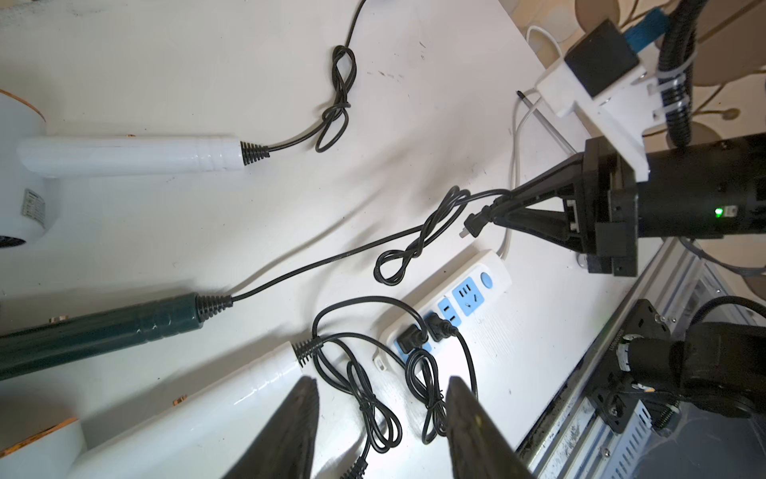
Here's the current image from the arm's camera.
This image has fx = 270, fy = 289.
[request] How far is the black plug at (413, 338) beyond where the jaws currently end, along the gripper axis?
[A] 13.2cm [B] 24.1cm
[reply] [A]
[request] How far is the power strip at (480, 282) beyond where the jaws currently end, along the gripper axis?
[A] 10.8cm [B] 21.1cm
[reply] [B]
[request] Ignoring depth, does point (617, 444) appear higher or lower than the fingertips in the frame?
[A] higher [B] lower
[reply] [B]
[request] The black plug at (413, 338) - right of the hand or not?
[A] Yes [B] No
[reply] [A]
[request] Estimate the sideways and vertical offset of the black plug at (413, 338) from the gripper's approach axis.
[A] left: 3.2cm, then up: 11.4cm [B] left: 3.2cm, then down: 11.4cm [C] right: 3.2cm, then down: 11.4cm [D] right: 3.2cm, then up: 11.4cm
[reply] [C]
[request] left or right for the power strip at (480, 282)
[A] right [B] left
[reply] [A]
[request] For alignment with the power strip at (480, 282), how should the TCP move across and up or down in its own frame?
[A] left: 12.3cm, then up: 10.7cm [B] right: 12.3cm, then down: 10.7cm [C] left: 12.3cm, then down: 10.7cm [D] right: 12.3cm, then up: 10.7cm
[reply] [B]
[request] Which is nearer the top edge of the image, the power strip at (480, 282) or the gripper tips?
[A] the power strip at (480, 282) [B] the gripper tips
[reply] [A]
